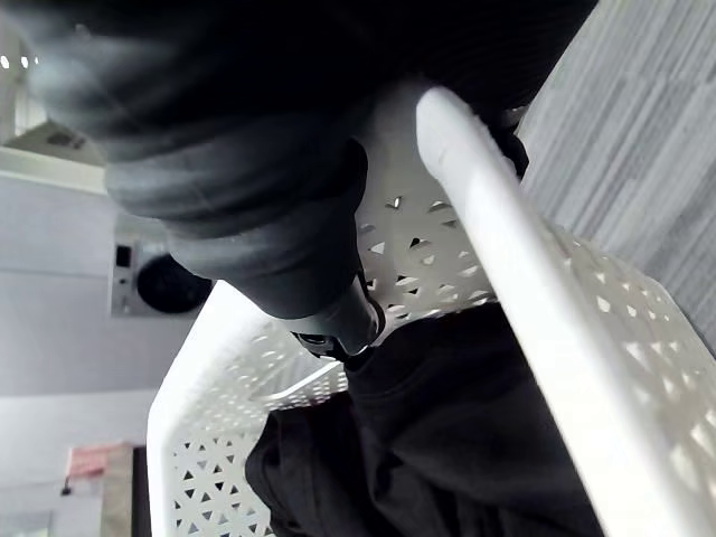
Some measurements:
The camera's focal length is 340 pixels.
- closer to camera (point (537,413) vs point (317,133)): Point (317,133).
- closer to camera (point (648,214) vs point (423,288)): Point (423,288).
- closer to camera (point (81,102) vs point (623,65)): Point (81,102).
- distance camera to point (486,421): 13 centimetres.
